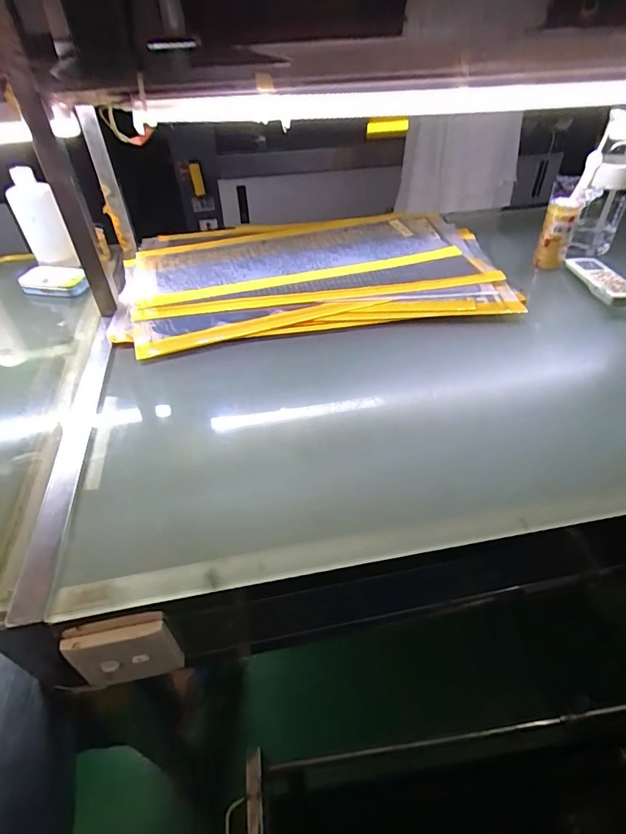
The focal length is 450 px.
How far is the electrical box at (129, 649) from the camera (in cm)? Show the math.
Edges: (65, 659), (174, 636)
Actual span ~ 10.3 cm
Span in pixels = sqrt((174 - 65)**2 + (659 - 636)**2) = 111 px
Distance = focal length * actual span / span in pixels = 450 * 10.3 / 111 = 41.8 cm
